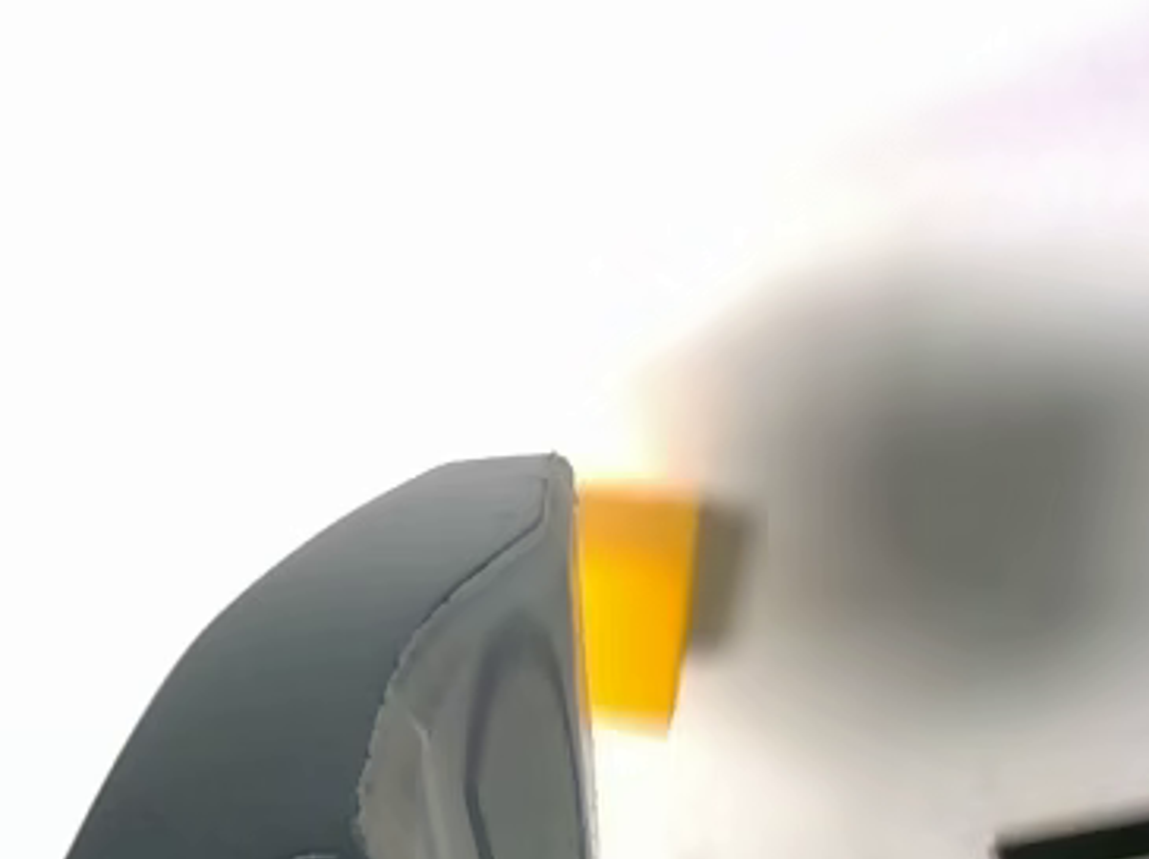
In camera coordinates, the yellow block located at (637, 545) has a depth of 0.265 metres.
